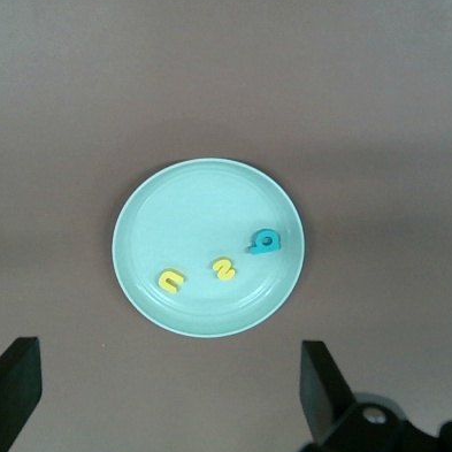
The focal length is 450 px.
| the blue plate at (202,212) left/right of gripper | right |
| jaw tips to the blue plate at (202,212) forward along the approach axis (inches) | 12.1 |
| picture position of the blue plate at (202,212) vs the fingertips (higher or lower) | higher |
